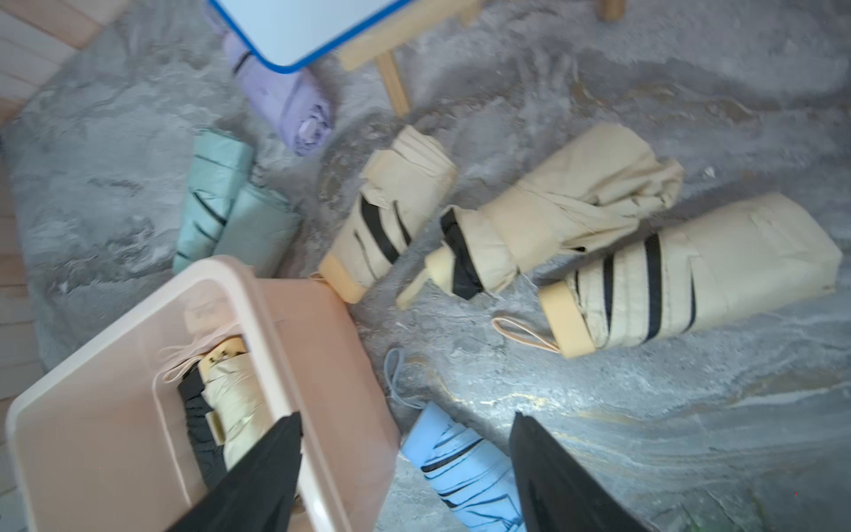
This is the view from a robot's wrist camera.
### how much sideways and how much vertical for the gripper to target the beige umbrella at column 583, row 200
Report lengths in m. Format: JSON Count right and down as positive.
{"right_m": 0.113, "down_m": -0.035}

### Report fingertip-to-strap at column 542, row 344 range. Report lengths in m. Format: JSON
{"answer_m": 0.184}

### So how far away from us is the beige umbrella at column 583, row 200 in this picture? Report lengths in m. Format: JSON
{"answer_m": 0.194}

